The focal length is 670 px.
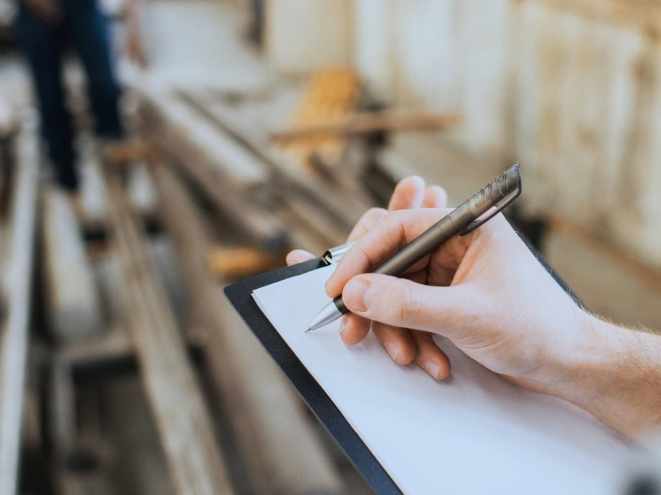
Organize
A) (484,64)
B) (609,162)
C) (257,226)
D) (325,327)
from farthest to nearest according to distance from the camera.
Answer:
(484,64) > (609,162) > (257,226) > (325,327)

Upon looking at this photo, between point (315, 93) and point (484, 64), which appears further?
point (315, 93)

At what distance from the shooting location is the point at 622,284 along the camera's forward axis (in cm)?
350

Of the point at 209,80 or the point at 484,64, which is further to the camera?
the point at 209,80

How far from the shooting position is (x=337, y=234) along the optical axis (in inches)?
87.6

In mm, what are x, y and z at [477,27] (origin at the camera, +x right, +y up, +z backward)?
(1069, 1600, -4839)

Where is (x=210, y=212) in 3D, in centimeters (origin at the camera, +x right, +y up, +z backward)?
(-59, 17, -335)

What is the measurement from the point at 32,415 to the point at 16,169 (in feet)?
6.90

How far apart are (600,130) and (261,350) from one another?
263 centimetres

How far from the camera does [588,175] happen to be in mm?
3931

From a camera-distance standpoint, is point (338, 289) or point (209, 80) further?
point (209, 80)

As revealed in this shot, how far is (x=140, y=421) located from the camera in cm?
282

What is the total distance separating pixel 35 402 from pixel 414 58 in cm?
444

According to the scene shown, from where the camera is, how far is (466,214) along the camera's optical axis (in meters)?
0.77

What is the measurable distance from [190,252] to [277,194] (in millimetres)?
484

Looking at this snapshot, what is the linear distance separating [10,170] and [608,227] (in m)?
3.85

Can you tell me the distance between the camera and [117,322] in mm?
2735

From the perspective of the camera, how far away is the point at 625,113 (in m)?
3.57

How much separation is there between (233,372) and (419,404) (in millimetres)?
1377

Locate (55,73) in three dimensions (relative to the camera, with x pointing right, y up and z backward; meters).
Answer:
(-1.43, 0.91, -3.60)

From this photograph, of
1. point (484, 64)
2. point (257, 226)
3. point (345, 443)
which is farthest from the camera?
point (484, 64)

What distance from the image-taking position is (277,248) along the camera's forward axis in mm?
2408

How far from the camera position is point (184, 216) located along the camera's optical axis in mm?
2943
